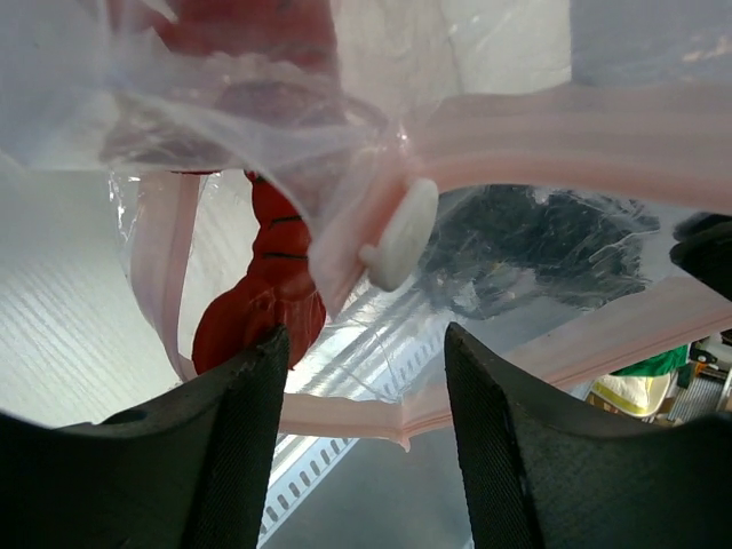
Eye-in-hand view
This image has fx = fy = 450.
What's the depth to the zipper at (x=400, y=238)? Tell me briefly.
The camera is 117mm from the zipper at (x=400, y=238).

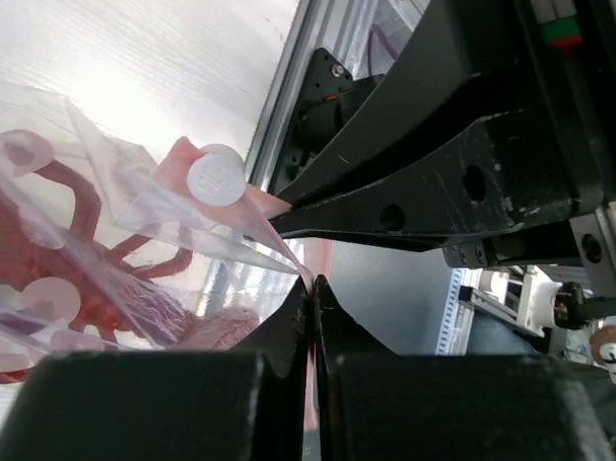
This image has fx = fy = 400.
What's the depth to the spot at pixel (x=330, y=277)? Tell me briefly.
The camera is 521mm from the spot at pixel (x=330, y=277).

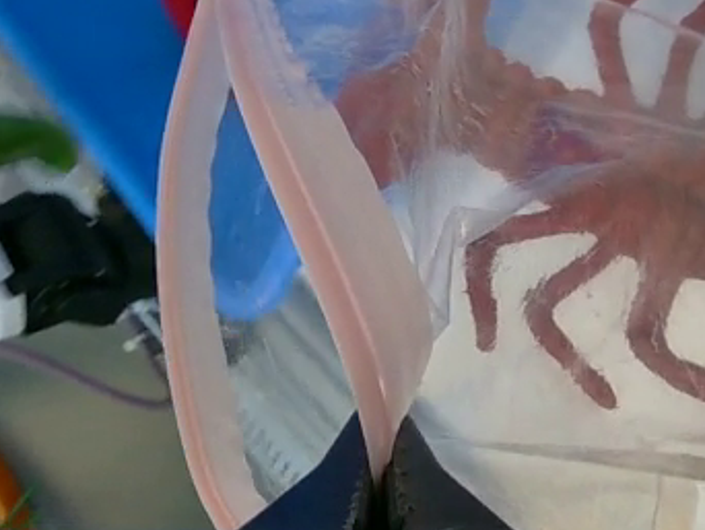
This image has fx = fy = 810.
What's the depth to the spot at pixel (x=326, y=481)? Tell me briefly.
The camera is 100mm from the spot at pixel (x=326, y=481).

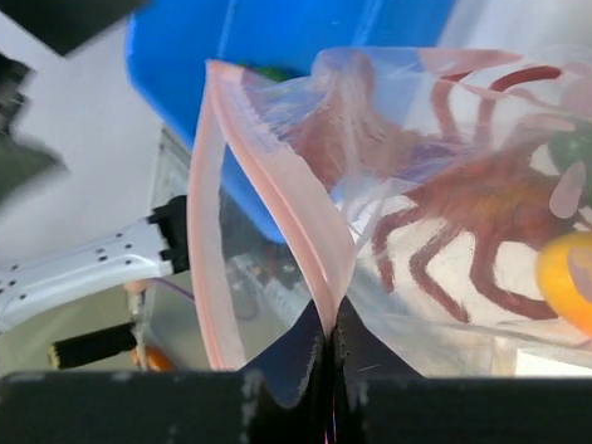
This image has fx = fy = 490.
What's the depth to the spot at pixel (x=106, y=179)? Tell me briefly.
The camera is 868mm from the spot at pixel (x=106, y=179).

